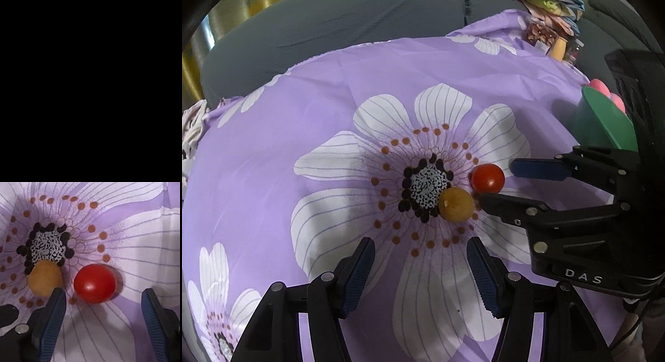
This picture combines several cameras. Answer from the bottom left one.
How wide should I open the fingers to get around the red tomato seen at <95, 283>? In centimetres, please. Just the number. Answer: 2.9
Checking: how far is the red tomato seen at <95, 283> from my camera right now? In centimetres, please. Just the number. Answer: 11.9
